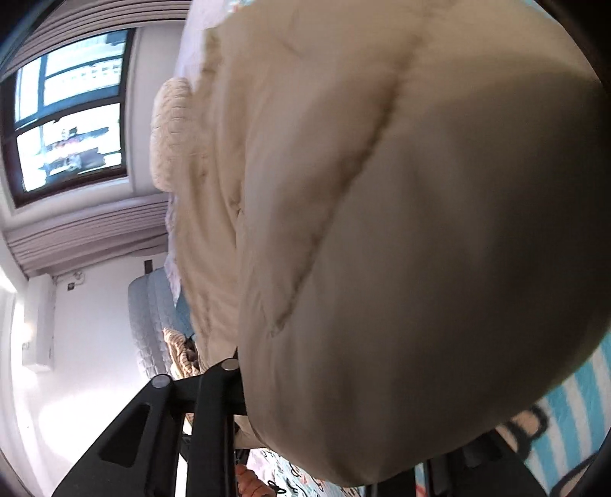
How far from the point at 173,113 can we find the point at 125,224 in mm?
1635

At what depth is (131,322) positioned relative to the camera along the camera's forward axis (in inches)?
52.09

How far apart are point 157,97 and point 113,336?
171.3 centimetres

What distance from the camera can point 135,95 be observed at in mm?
1025

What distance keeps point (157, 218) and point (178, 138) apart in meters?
1.566

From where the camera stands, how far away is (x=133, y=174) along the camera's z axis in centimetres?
145.5

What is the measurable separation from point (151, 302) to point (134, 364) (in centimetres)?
48.3

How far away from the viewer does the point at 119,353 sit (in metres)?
1.251

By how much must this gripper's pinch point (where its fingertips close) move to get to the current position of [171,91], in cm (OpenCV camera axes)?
(-33.2, -47.2, 29.2)

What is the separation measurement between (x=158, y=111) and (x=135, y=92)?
1.263 meters

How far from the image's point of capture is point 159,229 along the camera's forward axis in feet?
6.367

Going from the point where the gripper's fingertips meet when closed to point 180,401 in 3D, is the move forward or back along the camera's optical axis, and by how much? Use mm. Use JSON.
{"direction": "back", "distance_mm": 64}

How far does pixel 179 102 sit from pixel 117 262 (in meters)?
2.023

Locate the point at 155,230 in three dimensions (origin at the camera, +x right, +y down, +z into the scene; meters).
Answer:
(-1.364, -0.286, 1.911)

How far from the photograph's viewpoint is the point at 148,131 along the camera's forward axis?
4.230ft

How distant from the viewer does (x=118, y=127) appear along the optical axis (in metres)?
1.211

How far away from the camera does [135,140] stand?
1274 millimetres

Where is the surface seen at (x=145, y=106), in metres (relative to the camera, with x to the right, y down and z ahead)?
(-1.098, -1.104, 1.132)

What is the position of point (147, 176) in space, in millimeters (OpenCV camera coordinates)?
(-1241, -686, 1534)

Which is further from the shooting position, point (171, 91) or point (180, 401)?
point (171, 91)

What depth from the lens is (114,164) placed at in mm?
1424
